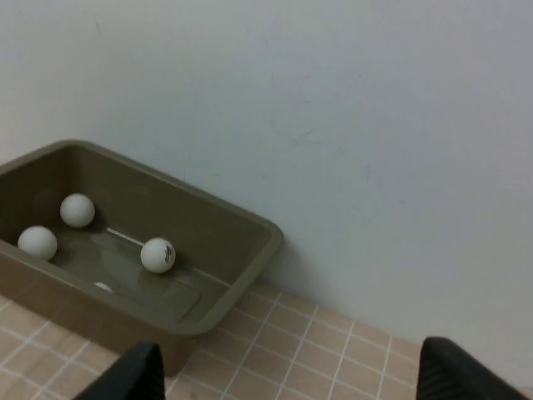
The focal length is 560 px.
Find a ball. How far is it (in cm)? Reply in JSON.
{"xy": [78, 210], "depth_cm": 68.4}
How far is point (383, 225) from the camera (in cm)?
63.0
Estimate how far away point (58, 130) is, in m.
0.715
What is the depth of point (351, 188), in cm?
62.1
